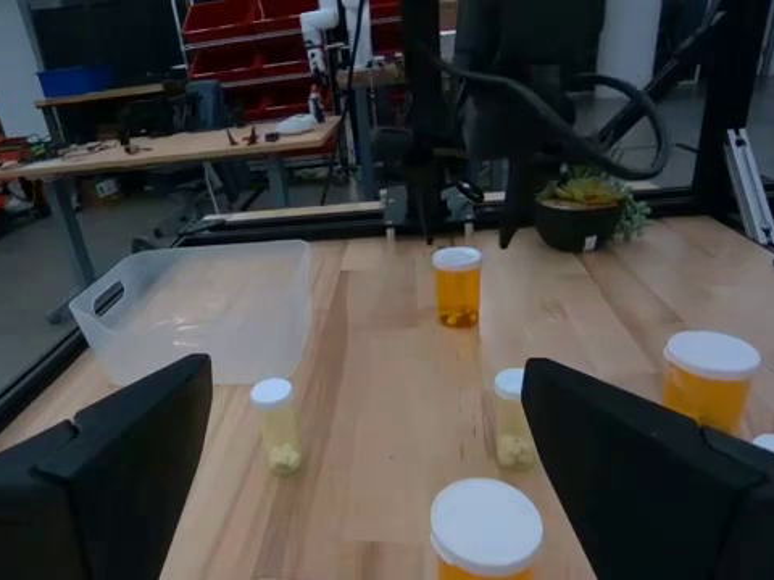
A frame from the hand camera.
What vertical correction in the tool frame aligns the tool tip with the round white cap near (271, 392)? Answer: 0.114 m down in the wrist view.
Is the gripper more to the left than the round white cap near (271, 392) is? (Y/N) Answer: N
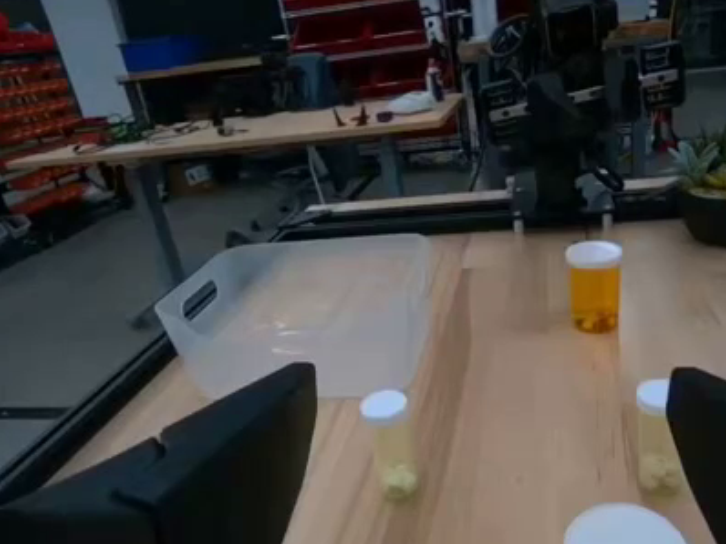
Is the gripper more to the left than the round white cap near (595, 254) is? (Y/N) Answer: Y
